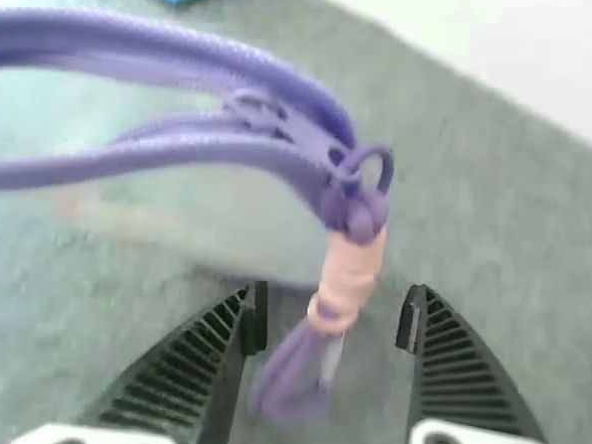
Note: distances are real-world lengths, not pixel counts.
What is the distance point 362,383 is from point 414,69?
0.294 meters

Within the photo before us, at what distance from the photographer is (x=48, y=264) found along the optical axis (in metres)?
0.294

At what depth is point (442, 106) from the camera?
1.316 ft

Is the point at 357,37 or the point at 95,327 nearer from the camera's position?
the point at 95,327

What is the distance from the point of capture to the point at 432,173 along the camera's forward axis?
1.174 ft

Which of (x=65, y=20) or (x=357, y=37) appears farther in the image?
(x=357, y=37)

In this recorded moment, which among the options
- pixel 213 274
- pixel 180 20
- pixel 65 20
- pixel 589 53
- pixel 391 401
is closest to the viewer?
pixel 65 20

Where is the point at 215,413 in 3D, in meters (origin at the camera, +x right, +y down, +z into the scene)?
(-0.016, 0.038, 0.092)

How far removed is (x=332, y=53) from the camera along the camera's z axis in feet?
1.410

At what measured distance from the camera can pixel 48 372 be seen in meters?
0.258

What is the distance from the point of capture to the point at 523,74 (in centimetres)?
39.3

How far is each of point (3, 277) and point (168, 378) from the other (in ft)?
0.818

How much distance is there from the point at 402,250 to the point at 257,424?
0.486ft

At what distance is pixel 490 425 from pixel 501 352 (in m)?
0.228

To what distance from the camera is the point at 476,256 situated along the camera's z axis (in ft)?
1.047

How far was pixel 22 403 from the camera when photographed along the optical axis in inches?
9.74

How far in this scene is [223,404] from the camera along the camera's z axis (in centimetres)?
9.9

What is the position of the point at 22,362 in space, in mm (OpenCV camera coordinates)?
(-153, 79, 259)

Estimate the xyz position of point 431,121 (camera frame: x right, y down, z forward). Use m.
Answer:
(0.117, -0.087, 0.390)

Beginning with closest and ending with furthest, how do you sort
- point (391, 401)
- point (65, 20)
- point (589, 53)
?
point (65, 20) < point (391, 401) < point (589, 53)

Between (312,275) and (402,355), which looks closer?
(402,355)

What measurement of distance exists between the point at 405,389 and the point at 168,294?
0.154 metres

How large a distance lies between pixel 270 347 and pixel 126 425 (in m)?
0.200
